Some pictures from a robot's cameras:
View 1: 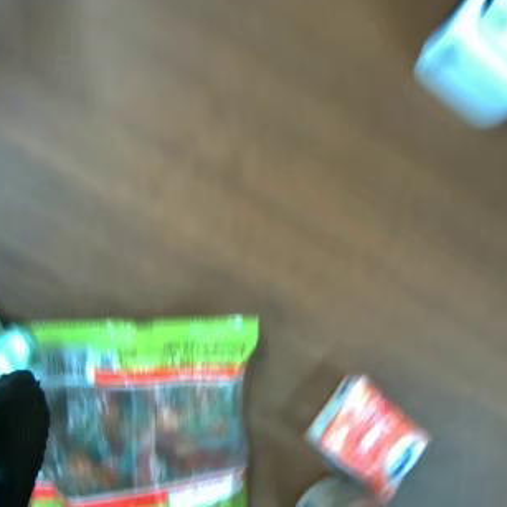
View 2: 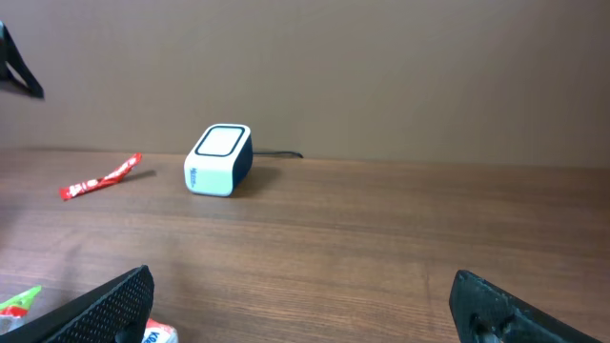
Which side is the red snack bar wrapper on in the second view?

left

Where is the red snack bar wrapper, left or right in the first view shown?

right

